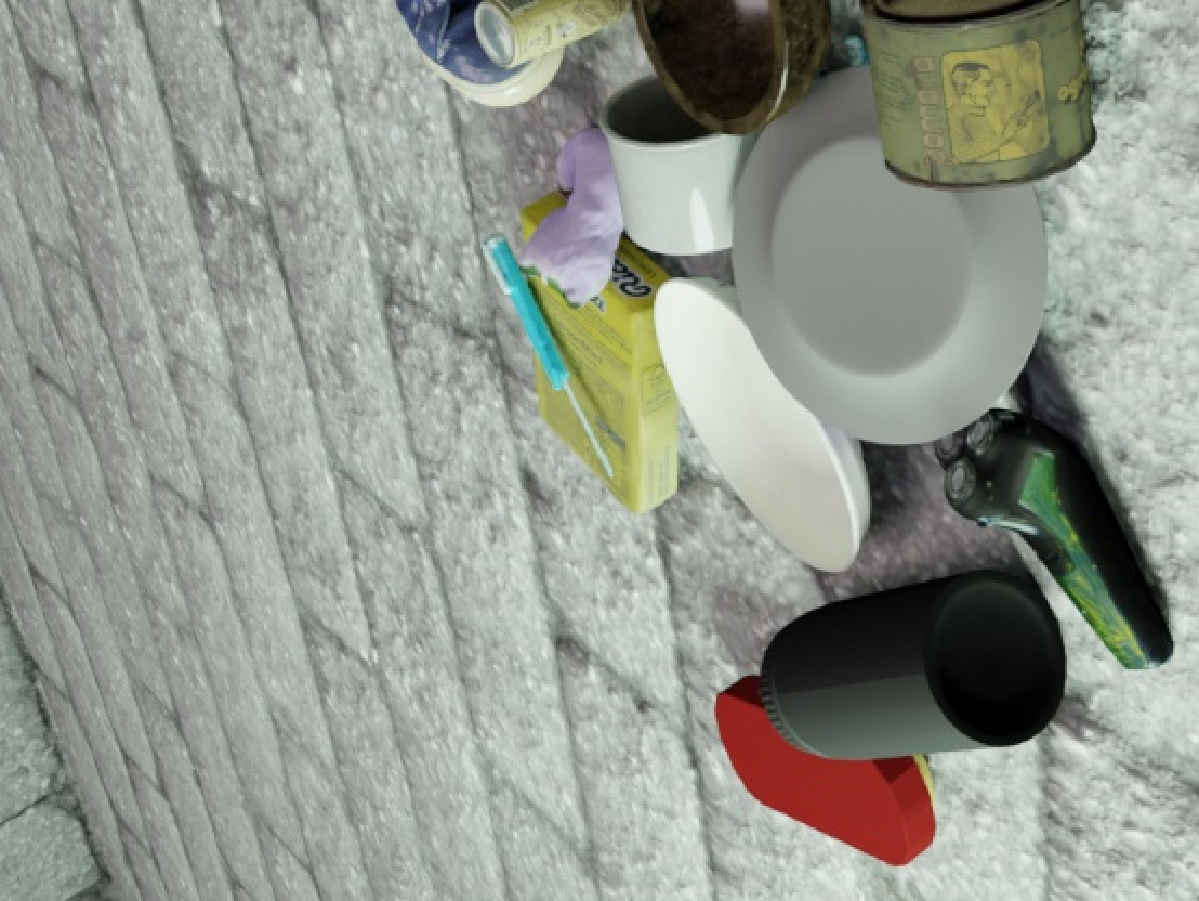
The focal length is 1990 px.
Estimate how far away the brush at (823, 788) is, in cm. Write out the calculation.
Edges: (714, 718), (936, 830)
Physical size parallel to the image plane ≈ 15.0 cm
Apparent size = sqrt((936 - 714)^2 + (830 - 718)^2) = 249 px
Depth = focal length * physical size / apparent size = 1990 * 15.0 / 249 = 119.9 cm
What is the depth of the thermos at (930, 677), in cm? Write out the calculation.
Edges: (757, 681), (1066, 652)
Physical size parallel to the image plane ≈ 16.6 cm
Apparent size = sqrt((1066 - 757)^2 + (681 - 652)^2) = 310 px
Depth = focal length * physical size / apparent size = 1990 * 16.6 / 310 = 106.6 cm
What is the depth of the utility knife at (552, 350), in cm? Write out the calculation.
Edges: (492, 237), (613, 488)
Physical size parallel to the image plane ≈ 16.9 cm
Apparent size = sqrt((613 - 492)^2 + (488 - 237)^2) = 279 px
Depth = focal length * physical size / apparent size = 1990 * 16.9 / 279 = 120.5 cm
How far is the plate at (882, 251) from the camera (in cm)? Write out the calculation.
Edges: (872, 69), (872, 443)
Physical size parallel to the image plane ≈ 17.5 cm
Apparent size = 443 - 69 = 374 px
Depth = focal length * physical size / apparent size = 1990 * 17.5 / 374 = 93.1 cm
